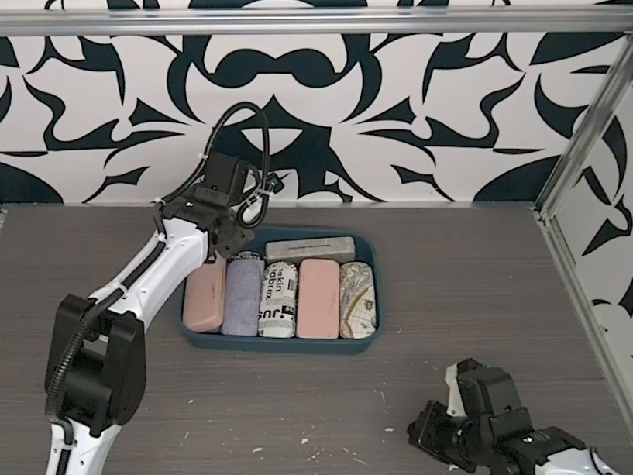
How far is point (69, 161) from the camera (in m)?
1.19
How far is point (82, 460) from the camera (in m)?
0.62
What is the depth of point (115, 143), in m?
1.15
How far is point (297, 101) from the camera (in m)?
1.09
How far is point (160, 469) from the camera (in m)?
0.91
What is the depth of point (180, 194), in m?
0.81
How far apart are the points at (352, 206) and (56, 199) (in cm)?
63.4
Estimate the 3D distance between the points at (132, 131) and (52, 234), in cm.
28.7
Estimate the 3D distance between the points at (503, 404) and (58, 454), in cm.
50.8
